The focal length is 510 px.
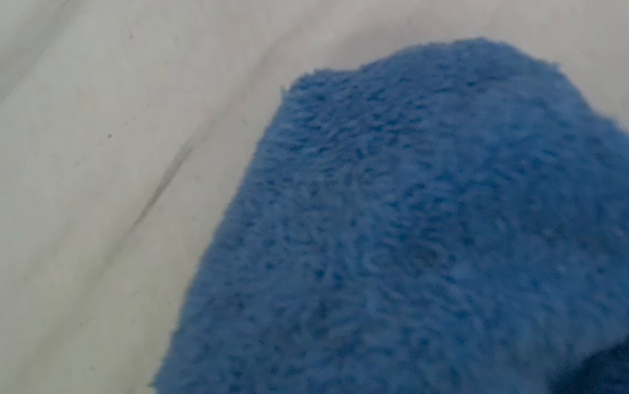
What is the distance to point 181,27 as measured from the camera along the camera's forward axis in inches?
7.37

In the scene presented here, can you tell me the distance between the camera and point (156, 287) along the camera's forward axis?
0.515ft

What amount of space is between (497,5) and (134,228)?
13.3 cm

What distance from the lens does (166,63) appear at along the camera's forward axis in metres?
0.18

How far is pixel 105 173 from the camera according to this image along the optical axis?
175 mm

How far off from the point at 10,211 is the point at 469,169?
0.16 m

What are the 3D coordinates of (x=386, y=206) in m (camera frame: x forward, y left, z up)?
(0.083, -0.012, -0.001)

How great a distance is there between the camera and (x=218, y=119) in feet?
0.56

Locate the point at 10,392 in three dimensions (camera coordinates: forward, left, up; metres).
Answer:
(0.158, 0.088, -0.053)

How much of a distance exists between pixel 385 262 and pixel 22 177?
15.3 cm

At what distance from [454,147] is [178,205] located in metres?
0.10

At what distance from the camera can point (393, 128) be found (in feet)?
0.30

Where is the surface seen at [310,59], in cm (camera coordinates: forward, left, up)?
(16.9, 0.1, 4.3)

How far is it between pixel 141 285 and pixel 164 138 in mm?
46

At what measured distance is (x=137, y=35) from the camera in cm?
19.2

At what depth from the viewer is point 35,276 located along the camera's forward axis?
0.554 ft

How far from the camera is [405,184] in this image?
0.275 feet

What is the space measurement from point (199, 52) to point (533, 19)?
0.11m
